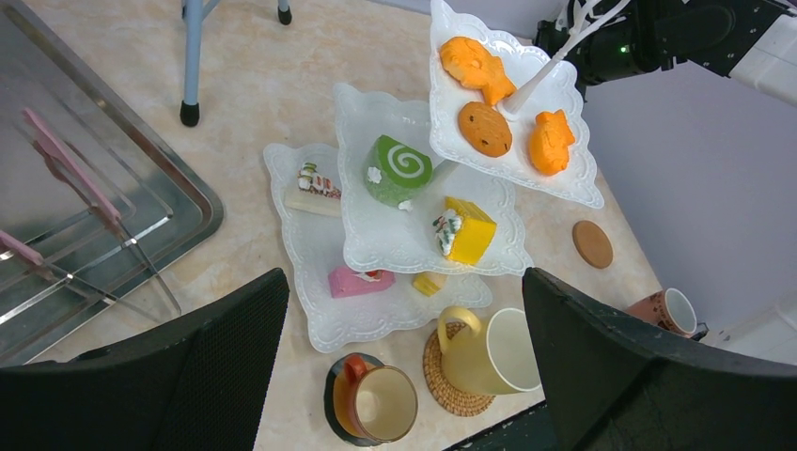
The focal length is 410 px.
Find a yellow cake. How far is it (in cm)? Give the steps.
Position in the image: (466, 225)
Opposite edges: (437, 219), (489, 244)
Apparent span = √((489 - 437)² + (244 - 219)²) = 58 px
Actual span ≈ 5.1 cm
Distance = focal length × actual span / apparent span = 410 × 5.1 / 58 = 36.1 cm
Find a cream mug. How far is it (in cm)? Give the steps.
Position in the image: (488, 352)
Opposite edges: (484, 320), (493, 395)
Apparent span = √((493 - 484)² + (395 - 320)²) = 76 px
Actual span ≈ 7.7 cm
Distance = focal length × actual span / apparent span = 410 × 7.7 / 76 = 41.5 cm
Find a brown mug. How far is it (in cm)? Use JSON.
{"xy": [665, 310], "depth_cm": 58.9}
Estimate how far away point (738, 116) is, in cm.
69.9
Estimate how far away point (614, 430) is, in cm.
8.6
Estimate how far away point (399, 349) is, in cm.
45.9
